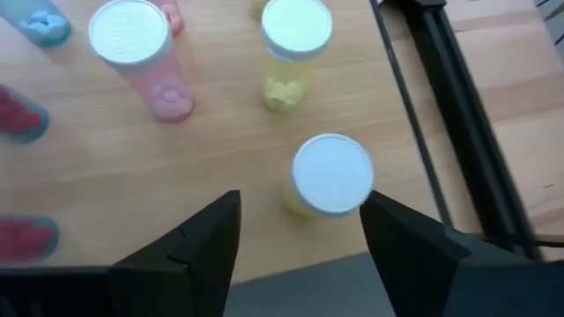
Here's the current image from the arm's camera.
Is the yellow bottle located at (x=328, y=176) small enough across to fit a 4 centimetres opening?
yes
Where along the depth axis is the yellow bottle located at (x=328, y=176), counting from the camera, in centimetres?
9 centimetres
